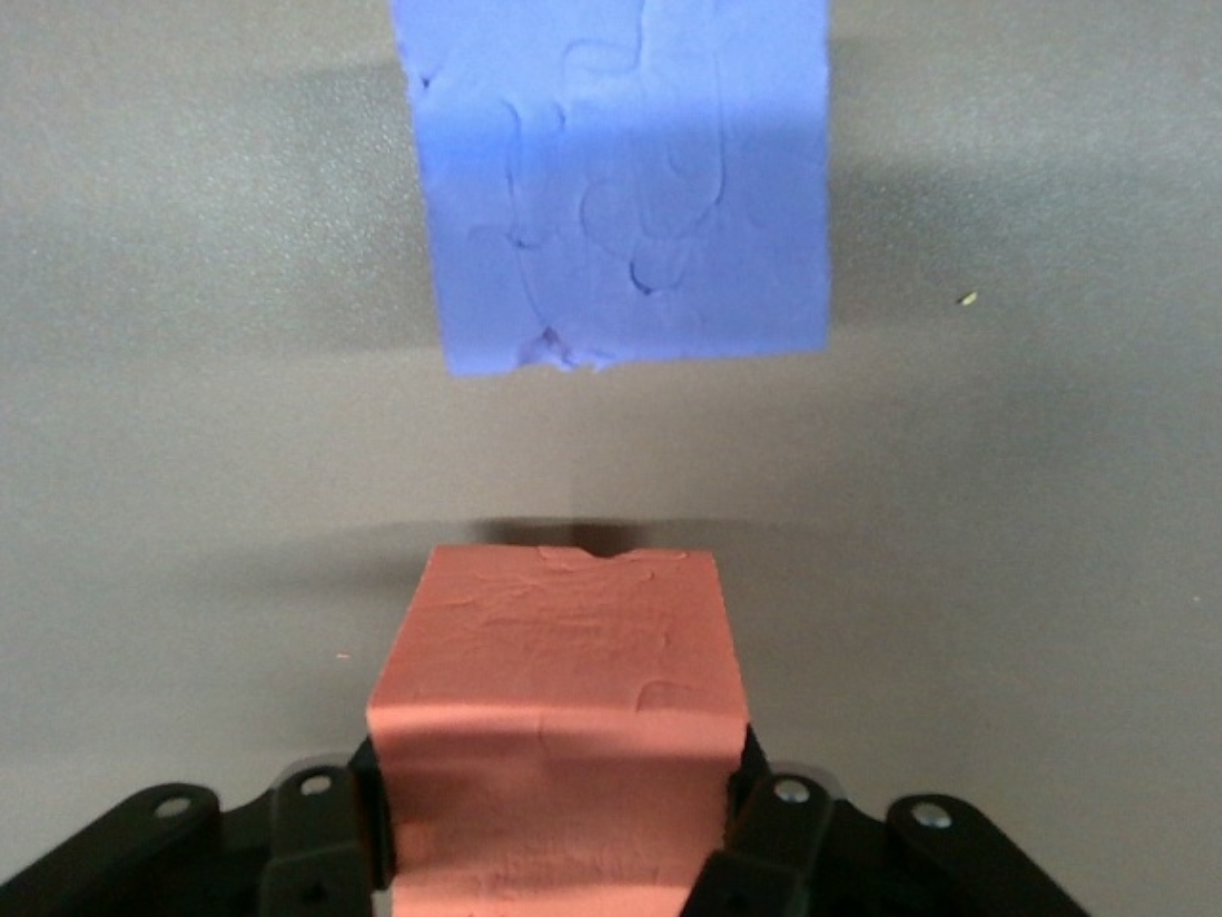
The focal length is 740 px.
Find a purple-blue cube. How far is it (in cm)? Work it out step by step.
Pixel: (631, 190)
Edge pixels: (421, 188), (827, 188)
Apparent size = 827 − 421 = 406 px
Physical size ≈ 6.0 cm
Depth = focal length × physical size / apparent size = 740 × 6.0 / 406 = 10.9 cm
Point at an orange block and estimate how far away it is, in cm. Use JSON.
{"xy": [554, 688], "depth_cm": 12.1}
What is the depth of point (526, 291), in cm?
11.4
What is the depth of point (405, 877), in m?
0.127
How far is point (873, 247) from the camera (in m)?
0.170
